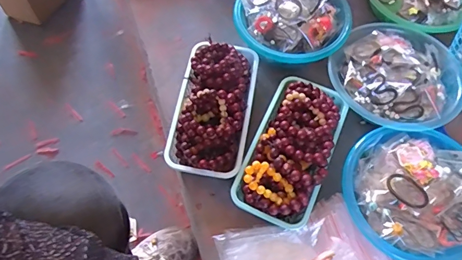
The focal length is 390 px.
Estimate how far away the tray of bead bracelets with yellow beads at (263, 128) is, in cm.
64.1
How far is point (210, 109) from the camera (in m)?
0.639
